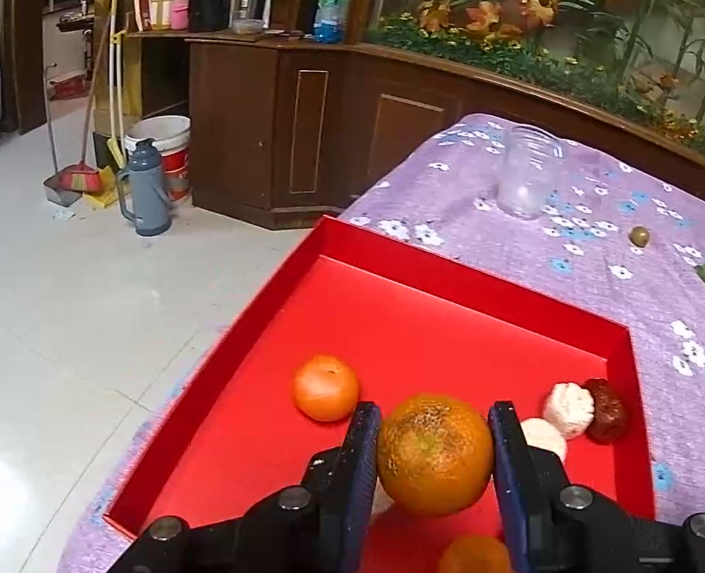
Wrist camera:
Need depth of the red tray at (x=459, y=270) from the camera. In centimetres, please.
28.8 cm.
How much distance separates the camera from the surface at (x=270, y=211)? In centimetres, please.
166.5 cm.
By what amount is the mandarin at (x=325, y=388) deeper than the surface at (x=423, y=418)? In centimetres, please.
10.3 cm.
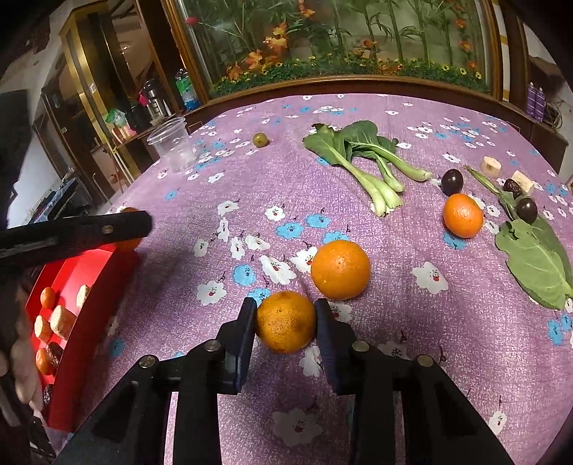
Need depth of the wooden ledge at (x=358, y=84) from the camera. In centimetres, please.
84.8 cm.
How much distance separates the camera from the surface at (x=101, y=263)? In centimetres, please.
21.7 cm.
